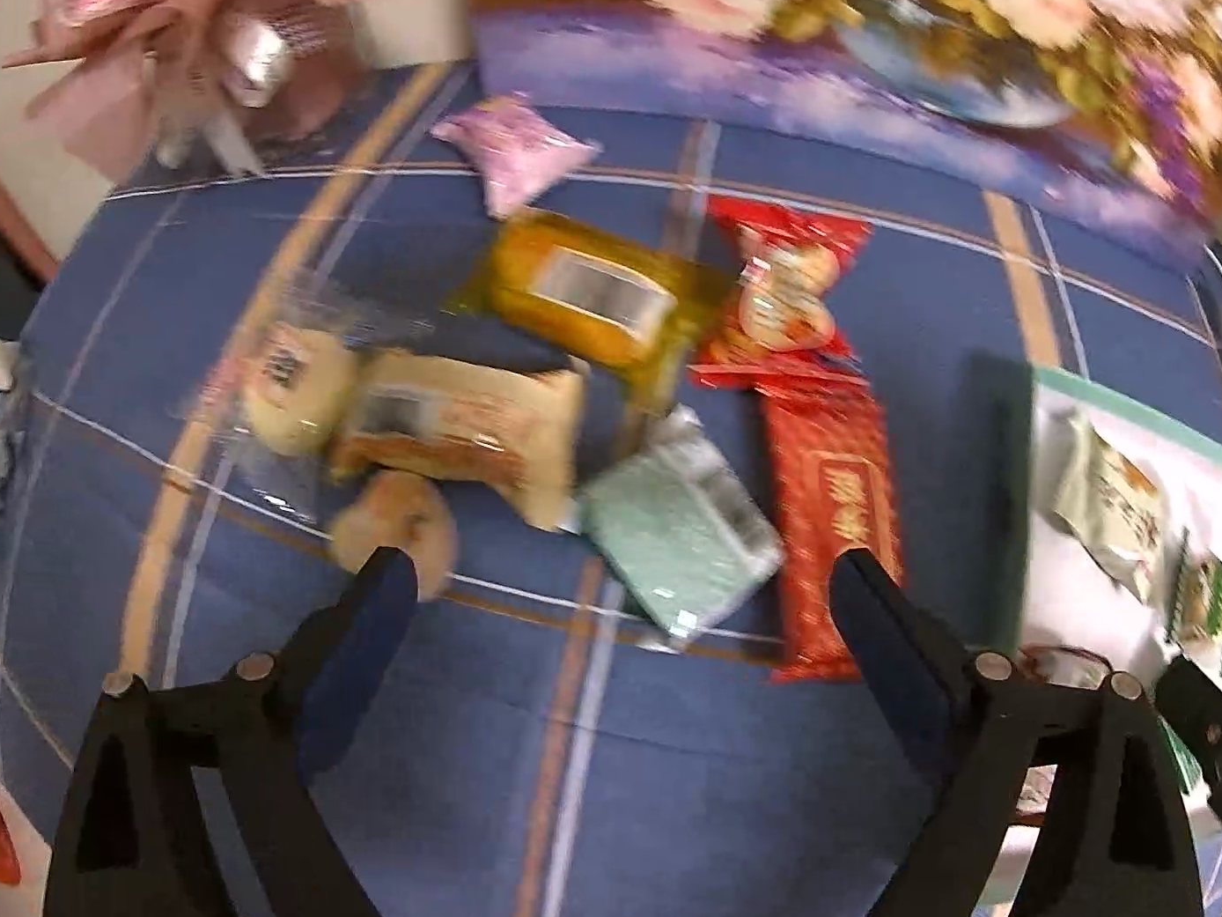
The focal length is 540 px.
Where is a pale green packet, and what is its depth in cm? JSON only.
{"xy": [678, 549], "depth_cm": 17.2}
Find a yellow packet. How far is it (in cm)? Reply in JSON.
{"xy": [585, 301], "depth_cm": 20.6}
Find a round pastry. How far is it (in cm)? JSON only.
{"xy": [397, 521], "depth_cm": 17.8}
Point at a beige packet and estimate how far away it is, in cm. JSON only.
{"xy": [464, 434], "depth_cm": 17.7}
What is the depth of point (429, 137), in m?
0.326
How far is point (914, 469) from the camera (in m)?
0.206
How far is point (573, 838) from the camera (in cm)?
14.8
